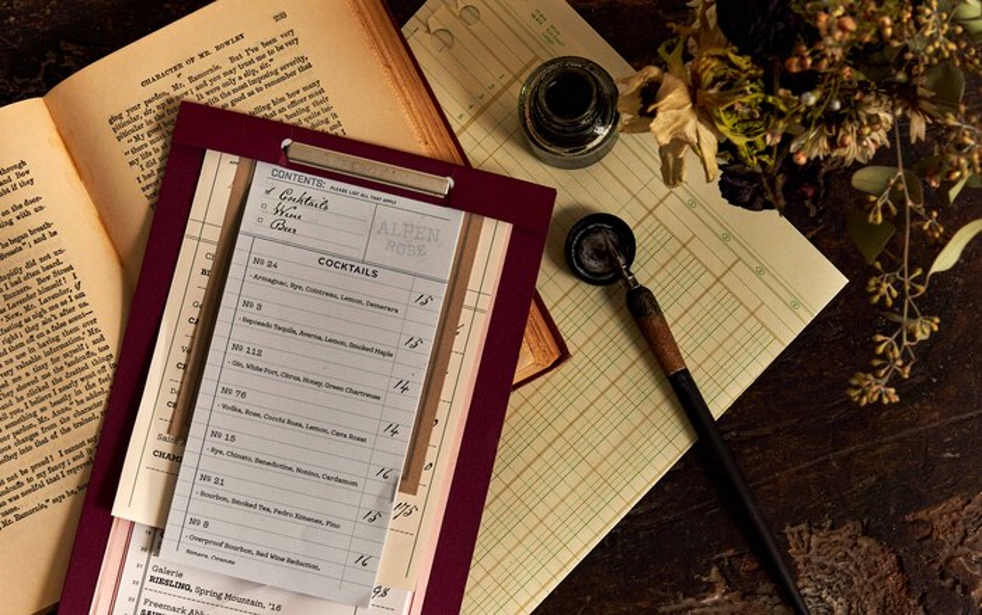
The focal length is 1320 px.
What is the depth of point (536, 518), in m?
0.563
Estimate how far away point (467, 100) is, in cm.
57.3
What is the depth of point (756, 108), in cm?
46.8
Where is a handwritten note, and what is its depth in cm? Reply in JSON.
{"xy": [313, 386], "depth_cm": 53.6}
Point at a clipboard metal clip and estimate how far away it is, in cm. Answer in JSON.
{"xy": [368, 169], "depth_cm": 54.3}
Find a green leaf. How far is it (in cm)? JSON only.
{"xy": [883, 180], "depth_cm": 48.9}
